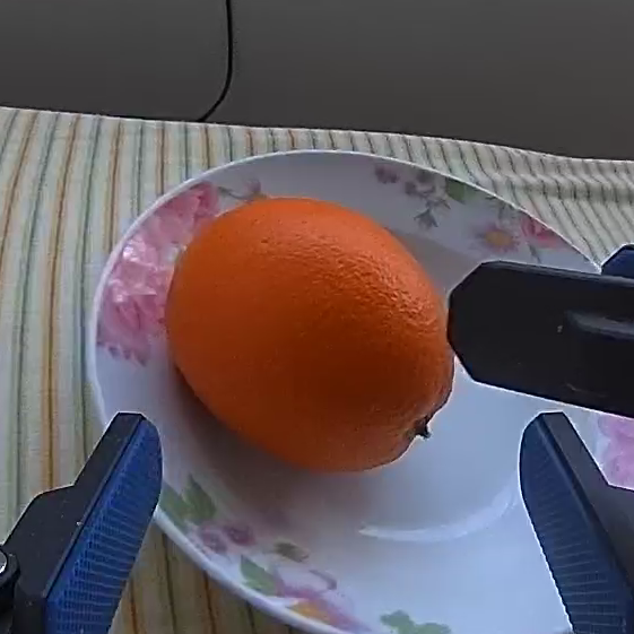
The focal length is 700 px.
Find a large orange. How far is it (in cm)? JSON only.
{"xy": [307, 333], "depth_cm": 15.1}
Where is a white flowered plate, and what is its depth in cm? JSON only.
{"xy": [414, 558], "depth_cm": 16.5}
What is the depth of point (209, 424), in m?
0.174
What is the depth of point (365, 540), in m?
0.167
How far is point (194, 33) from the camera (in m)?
0.486
